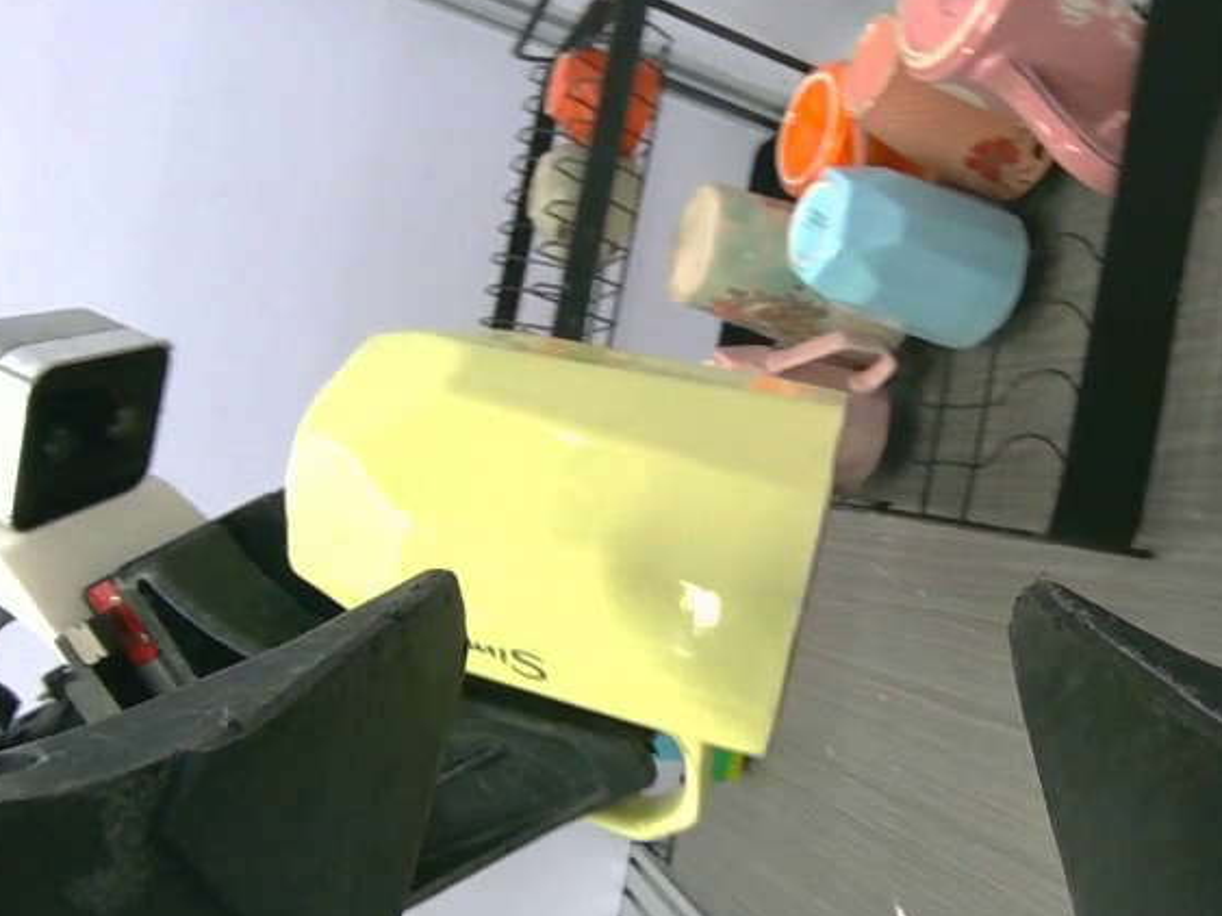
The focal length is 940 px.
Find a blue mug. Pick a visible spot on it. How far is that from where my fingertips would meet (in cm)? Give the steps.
Where the fingertips would meet: pixel (735, 601), depth ≈ 14.9 cm
Blue mug: pixel (904, 248), depth ≈ 47.5 cm
Ahead = object depth - fingertip depth = 47.5 - 14.9 = 32.6 cm
Right of the fingertips ≈ 7.9 cm
Down from the fingertips ≈ -13.9 cm
Distance = √(ahead² + right² + down²) = √(32.6² + 7.9² + (-13.9)²) = 36.3 cm
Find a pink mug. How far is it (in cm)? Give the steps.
Location: (1019, 20)
Opposite edges: (900, 33), (1135, 75)
Size in pixels = √((1135 - 900)² + (75 - 33)²) = 239 px
True size ≈ 10.4 cm
Depth = focal length · true size / size in pixels = 940 · 10.4 / 239 = 40.9 cm
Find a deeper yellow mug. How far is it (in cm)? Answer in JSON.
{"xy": [595, 476], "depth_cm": 17.6}
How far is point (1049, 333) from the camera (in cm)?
51.5
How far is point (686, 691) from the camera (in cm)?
18.3
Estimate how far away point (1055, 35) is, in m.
0.383
